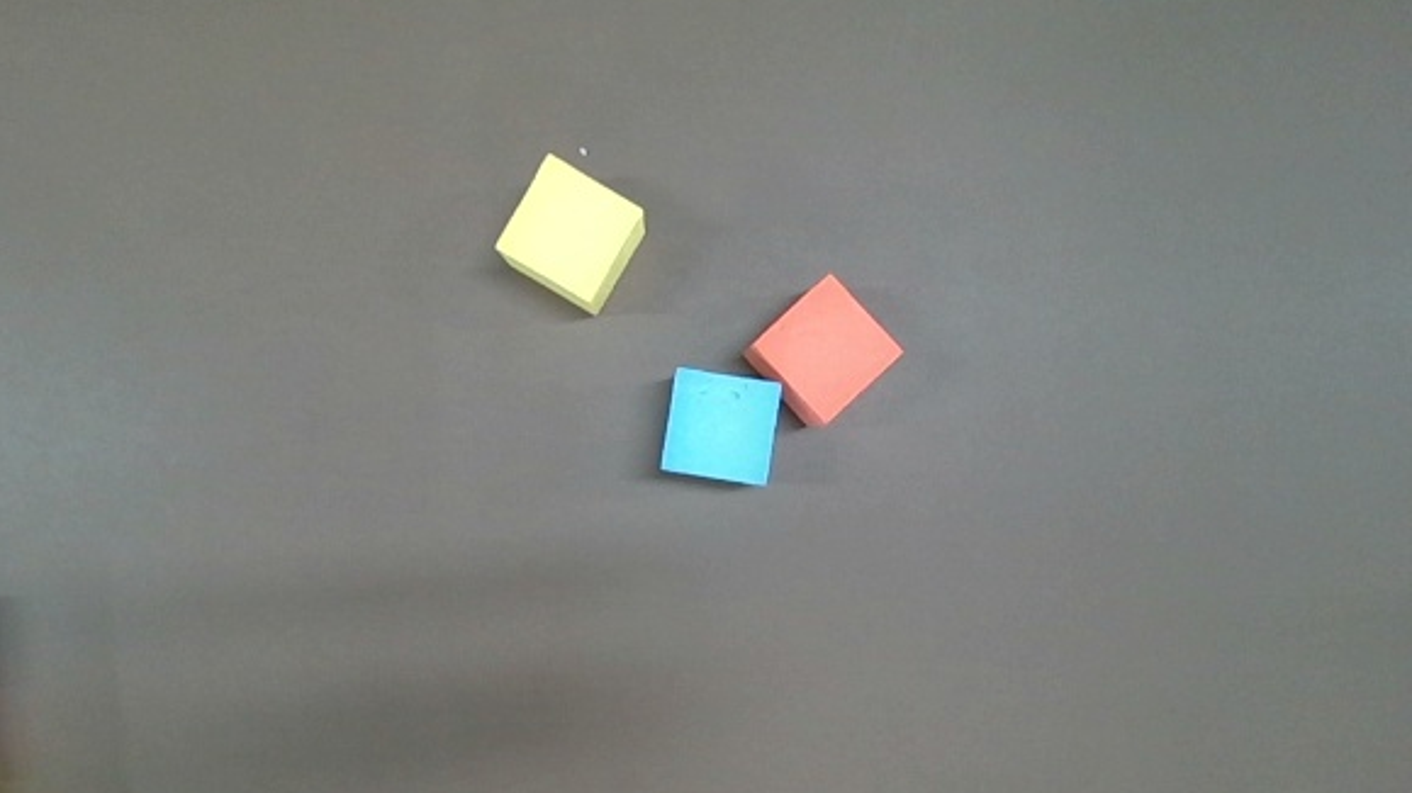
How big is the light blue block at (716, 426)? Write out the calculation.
Real size: about 6.2 cm
Edges: (668, 419), (776, 435)
Size in pixels = sqrt((776 - 668)^2 + (435 - 419)^2) = 109 px
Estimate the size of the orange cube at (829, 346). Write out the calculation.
Real size: about 6.3 cm
Edges: (783, 390), (867, 311)
Size in pixels = sqrt((867 - 783)^2 + (390 - 311)^2) = 115 px
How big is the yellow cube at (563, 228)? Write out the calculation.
Real size: about 6.6 cm
Edges: (521, 204), (624, 264)
Size in pixels = sqrt((624 - 521)^2 + (264 - 204)^2) = 119 px
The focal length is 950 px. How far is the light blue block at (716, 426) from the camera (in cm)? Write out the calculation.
Distance = focal length * real size / size in pixels = 950 * 6.2 / 109 = 54.0 cm
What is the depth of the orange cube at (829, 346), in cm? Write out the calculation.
Distance = focal length * real size / size in pixels = 950 * 6.3 / 115 = 52.0 cm
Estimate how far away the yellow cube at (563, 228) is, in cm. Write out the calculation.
Distance = focal length * real size / size in pixels = 950 * 6.6 / 119 = 52.7 cm
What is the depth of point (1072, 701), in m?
0.599
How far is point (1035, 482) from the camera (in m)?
0.587
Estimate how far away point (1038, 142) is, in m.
0.569
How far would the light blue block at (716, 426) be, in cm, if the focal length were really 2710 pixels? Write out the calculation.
Distance = focal length * real size / size in pixels = 2710 * 6.2 / 109 = 154.1 cm
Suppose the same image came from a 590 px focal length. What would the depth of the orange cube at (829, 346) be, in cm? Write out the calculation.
Distance = focal length * real size / size in pixels = 590 * 6.3 / 115 = 32.3 cm
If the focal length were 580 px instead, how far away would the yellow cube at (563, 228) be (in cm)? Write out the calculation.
Distance = focal length * real size / size in pixels = 580 * 6.6 / 119 = 32.2 cm
